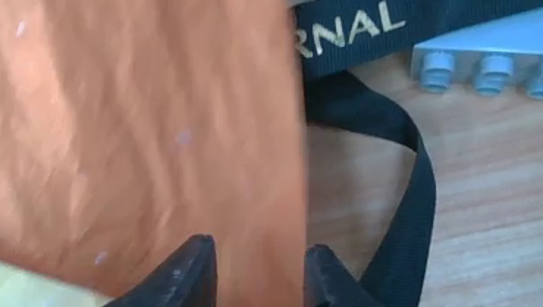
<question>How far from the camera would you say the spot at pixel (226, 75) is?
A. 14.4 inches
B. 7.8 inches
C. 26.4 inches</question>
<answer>B</answer>
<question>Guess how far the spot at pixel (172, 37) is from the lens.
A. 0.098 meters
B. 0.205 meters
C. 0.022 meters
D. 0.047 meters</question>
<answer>B</answer>
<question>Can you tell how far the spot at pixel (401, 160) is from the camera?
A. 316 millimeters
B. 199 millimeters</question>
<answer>B</answer>
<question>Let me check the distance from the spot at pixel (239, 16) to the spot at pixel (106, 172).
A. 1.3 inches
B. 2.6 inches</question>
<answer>B</answer>
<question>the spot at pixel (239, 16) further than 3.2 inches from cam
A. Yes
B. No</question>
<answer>A</answer>
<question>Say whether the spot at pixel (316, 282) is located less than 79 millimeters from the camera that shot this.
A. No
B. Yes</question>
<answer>A</answer>
